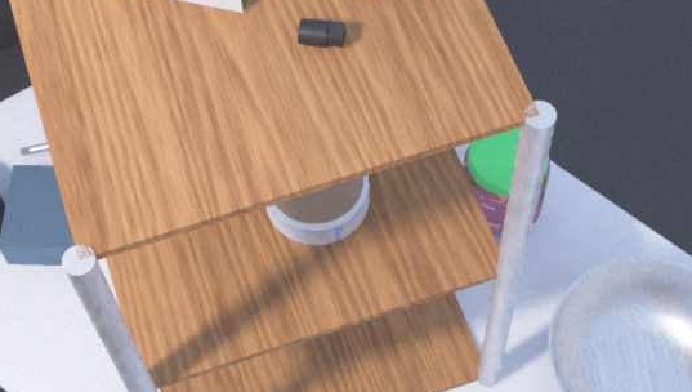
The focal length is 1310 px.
What's the depth to the point at [254, 383]? (in cm) Just the number.
126

What's the depth to the box at [35, 218]? (in cm) Just the number.
131

What's the depth to the plug at [321, 32]? (in cm) Just the number.
85

What's the depth to the point at [342, 383]? (in cm) Just the number.
126

What's the depth to the point at [665, 303]? (in cm) Just the number.
128

What's the depth to the point at [419, 203]? (in cm) Just the number.
108

What's the distance to the point at [522, 44] from the camera position? (in cm) Just the number.
244

Estimate the true distance between the box at [35, 218] and the plug at [321, 32]. (in cm) Just the number.
56

